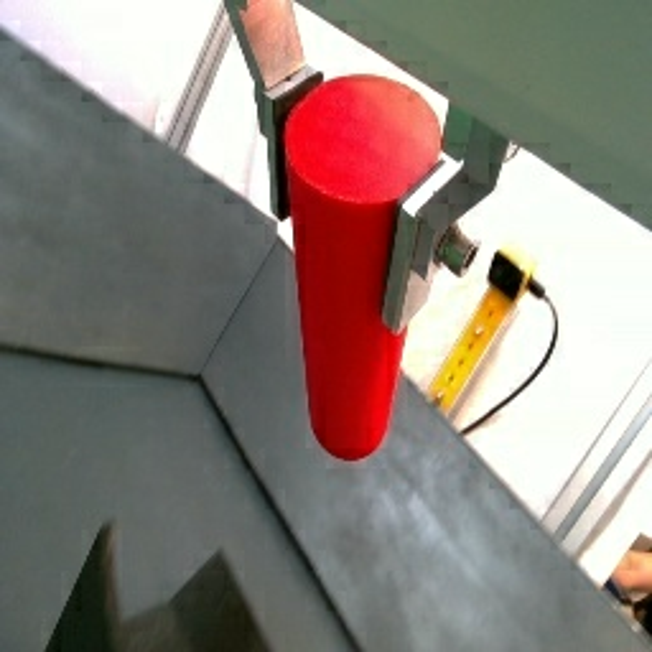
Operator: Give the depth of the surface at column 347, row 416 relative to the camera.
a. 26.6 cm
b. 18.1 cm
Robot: b
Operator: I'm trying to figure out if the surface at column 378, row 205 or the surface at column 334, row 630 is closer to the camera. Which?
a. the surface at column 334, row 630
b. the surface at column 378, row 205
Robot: b
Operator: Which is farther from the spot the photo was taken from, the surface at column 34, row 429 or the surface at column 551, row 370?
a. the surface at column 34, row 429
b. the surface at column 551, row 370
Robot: b
